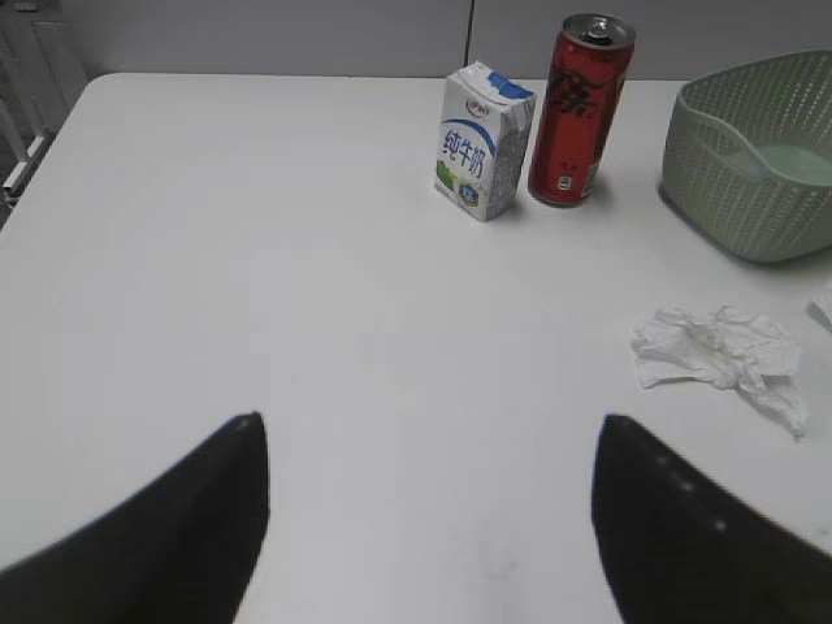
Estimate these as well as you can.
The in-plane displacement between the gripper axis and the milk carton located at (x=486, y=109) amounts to 2 inches right and 1 inch up.
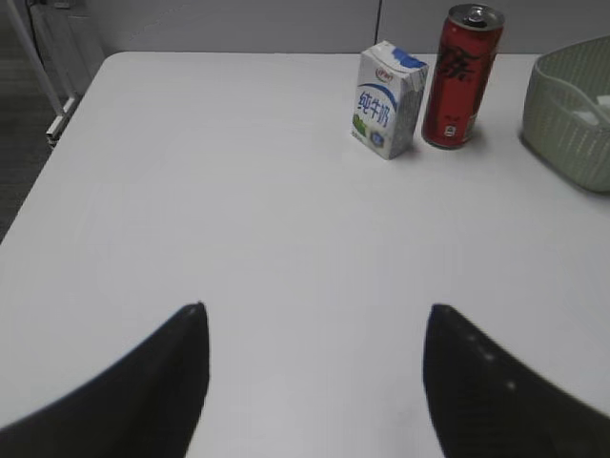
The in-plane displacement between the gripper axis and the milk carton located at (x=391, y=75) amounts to 3 inches right and 1 inch up.
